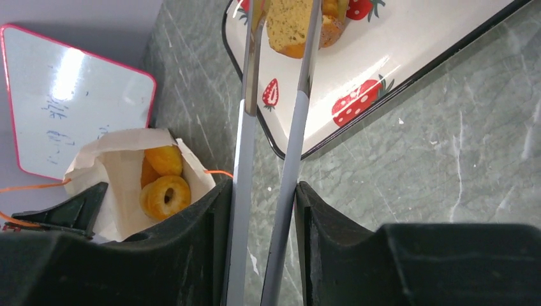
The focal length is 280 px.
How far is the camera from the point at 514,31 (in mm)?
207

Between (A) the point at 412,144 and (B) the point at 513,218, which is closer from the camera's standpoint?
(B) the point at 513,218

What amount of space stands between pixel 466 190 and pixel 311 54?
19.7 cm

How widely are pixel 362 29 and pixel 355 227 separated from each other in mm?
263

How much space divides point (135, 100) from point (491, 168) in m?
0.677

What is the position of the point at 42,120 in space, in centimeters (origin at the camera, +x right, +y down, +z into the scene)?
(-56.7, -7.5, 66.6)

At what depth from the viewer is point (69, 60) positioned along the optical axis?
0.583 m

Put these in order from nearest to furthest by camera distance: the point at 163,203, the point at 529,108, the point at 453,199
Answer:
the point at 529,108 → the point at 453,199 → the point at 163,203

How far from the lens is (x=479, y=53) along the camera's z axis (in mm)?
223

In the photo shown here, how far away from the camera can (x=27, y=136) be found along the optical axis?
689 millimetres

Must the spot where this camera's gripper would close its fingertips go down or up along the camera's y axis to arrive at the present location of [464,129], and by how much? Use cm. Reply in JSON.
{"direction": "up", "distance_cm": 3.8}

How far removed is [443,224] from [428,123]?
0.257m

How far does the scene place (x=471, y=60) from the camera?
22.8 cm

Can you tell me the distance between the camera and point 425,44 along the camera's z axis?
0.804ft

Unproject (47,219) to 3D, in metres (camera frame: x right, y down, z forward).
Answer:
(-0.339, 0.101, 0.407)

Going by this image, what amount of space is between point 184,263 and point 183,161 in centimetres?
54.0

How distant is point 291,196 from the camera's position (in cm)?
13.1

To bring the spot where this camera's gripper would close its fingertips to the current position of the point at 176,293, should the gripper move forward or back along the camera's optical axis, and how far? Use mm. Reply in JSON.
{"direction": "back", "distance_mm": 85}

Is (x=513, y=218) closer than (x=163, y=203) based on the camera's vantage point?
Yes

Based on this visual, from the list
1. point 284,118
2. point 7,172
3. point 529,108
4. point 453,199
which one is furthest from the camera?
point 7,172

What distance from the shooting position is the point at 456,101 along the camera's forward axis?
239 millimetres

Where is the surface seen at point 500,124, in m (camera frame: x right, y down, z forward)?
(0.181, -0.022, 0.220)

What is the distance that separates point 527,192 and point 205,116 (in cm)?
47.6

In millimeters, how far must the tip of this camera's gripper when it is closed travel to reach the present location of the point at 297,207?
32

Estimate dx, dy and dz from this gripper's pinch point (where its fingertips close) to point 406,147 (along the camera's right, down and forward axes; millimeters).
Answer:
(136, -23, 125)

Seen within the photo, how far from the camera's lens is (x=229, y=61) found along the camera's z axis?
46.2cm

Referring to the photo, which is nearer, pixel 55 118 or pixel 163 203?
pixel 163 203
